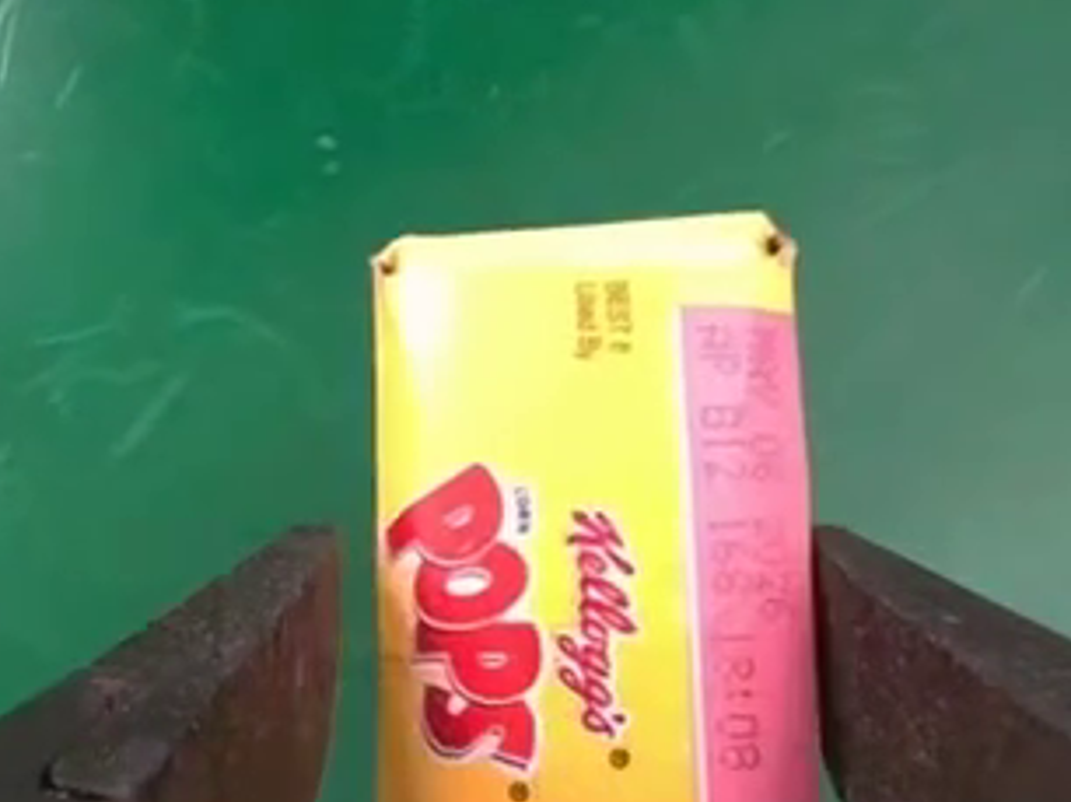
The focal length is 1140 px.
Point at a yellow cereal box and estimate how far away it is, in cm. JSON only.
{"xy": [600, 754], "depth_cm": 9.4}
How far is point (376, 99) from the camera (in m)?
0.250
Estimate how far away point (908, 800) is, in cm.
8.4
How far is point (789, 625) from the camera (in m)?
0.099
